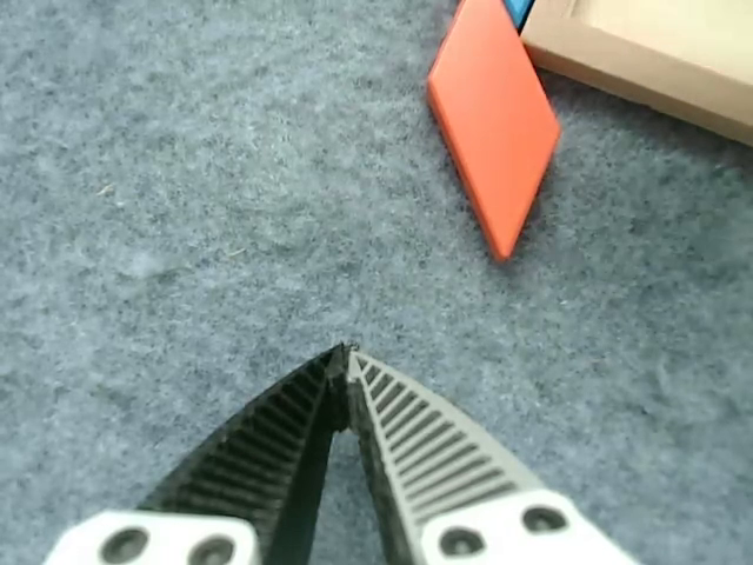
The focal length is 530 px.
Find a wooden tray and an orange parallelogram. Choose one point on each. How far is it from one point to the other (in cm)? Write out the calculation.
Wooden tray: pixel (673, 55), depth ≈ 12.7 cm
Orange parallelogram: pixel (487, 99), depth ≈ 12.9 cm
Offset in the image plane ≈ 4.5 cm
Depth offset = 12.9 - 12.7 = 0.2 cm
Straight-line distance = sqrt(offset in the image plane^2 + depth offset^2) = sqrt(4.5^2 + 0.2^2) = 4.5 cm
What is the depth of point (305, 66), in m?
0.14
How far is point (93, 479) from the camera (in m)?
0.14
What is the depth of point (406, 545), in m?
0.08
